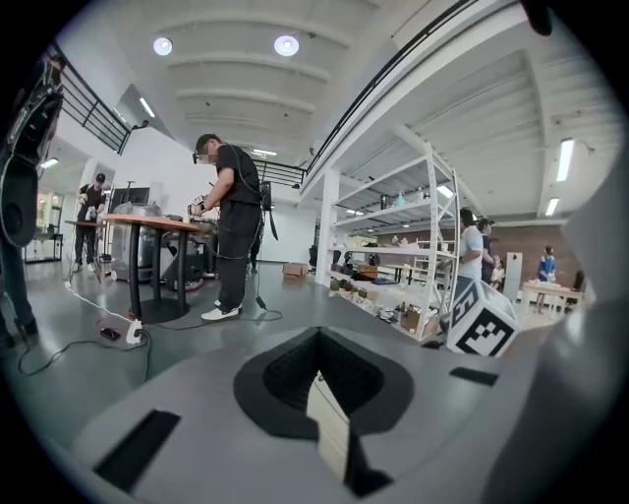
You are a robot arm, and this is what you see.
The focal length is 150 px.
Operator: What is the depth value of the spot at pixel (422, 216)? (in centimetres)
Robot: Somewhere near 146.0 cm.
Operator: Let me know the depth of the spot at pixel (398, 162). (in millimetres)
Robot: It's roughly 2595 mm from the lens.
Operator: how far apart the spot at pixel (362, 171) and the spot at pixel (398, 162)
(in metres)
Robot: I'd say 0.870 m.
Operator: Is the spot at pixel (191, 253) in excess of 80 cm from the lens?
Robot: yes
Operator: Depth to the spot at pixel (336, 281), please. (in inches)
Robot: About 114.2 in.
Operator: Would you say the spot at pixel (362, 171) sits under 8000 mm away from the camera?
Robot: yes
